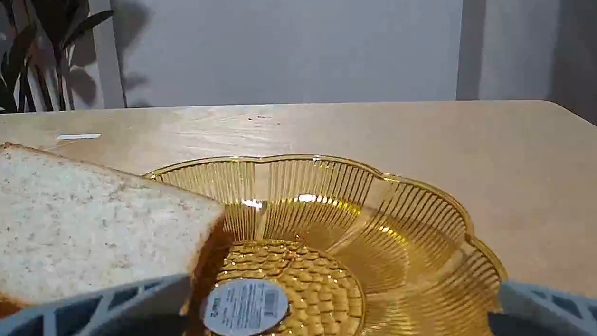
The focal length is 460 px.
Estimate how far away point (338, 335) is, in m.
0.191
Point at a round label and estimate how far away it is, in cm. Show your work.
Pixel: (241, 306)
Edges: (203, 308), (287, 308)
Size in pixels = 287 - 203 = 84 px
True size ~ 3.9 cm
Depth = focal length * true size / size in pixels = 460 * 3.9 / 84 = 21.4 cm
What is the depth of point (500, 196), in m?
0.318
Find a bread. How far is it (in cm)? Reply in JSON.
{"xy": [30, 227], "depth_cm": 18.9}
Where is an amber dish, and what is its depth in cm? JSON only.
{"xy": [384, 273], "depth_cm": 22.6}
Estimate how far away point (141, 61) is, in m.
1.781
